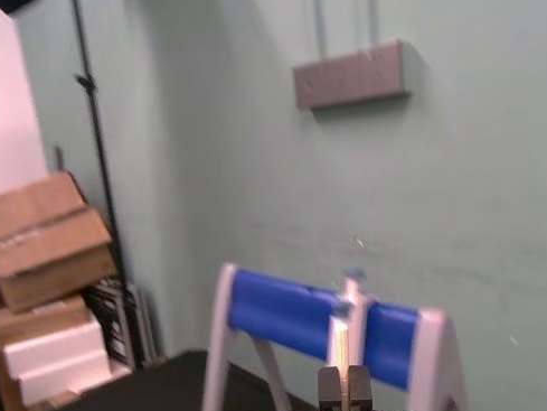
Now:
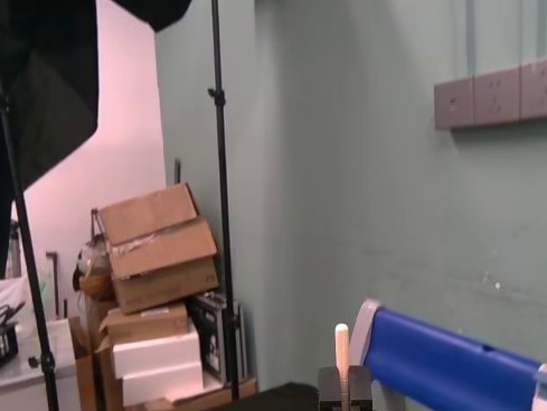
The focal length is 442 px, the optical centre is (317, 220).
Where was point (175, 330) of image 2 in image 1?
[73, 323]
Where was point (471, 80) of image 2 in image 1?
[322, 64]
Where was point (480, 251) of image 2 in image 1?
[344, 214]
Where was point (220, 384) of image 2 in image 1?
[129, 368]
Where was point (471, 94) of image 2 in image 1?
[322, 77]
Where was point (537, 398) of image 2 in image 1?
[332, 318]
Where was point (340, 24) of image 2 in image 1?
[207, 7]
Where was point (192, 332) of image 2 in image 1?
[93, 321]
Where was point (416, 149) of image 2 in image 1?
[285, 127]
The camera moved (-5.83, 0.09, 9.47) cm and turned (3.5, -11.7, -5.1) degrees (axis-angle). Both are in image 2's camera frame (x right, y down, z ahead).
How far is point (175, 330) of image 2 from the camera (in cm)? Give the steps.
Match in image 1: (73, 323)
Lens distortion: small
With the camera's turn undone = (73, 323) rotated by (-3.5, 11.7, 5.1) degrees = (169, 325)
Shift in x = 169 − 175 = -6 px, too small to triangulate
Depth by eye ≈ 171.0 cm
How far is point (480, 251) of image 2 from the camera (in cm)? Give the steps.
Match in image 1: (344, 214)
Lens distortion: small
With the camera's turn undone = (344, 214) rotated by (-3.5, 11.7, 5.1) degrees = (436, 248)
Shift in x = 436 − 480 = -44 px
Pixels from centre = 436 − 317 = 119 px
Depth = (focal length × move right − pixels from centre × move ahead) ÷ shift = (442 × (-5.83) − 119 × 9.47) ÷ (-44) = (-2576.86 − 1126.93) ÷ (-44) = -3703.79 ÷ (-44) = 84.2 cm
